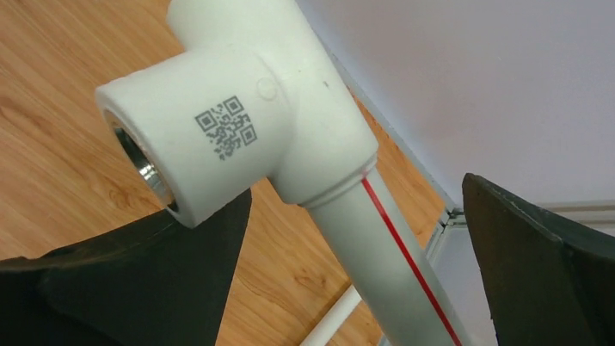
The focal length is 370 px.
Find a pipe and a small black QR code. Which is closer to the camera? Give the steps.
Pipe: at (327, 326), depth ≈ 49.8 cm
Small black QR code: at (223, 121), depth ≈ 8.2 cm
Depths: 8.2 < 49.8
Closer: small black QR code
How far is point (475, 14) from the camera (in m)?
0.456
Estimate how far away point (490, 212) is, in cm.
10.8
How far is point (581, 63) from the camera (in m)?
0.431
